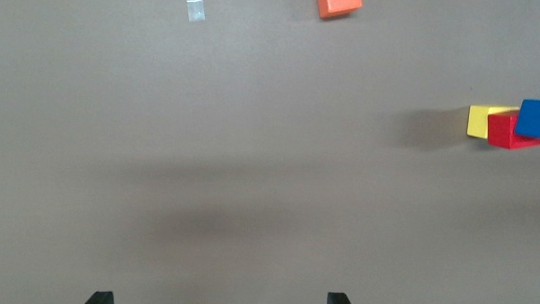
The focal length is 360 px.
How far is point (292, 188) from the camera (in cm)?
61.6
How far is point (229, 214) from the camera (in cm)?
61.9
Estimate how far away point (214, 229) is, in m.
0.624
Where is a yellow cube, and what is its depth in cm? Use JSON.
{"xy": [478, 111], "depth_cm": 58.3}
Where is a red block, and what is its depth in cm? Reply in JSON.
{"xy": [501, 123], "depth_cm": 53.3}
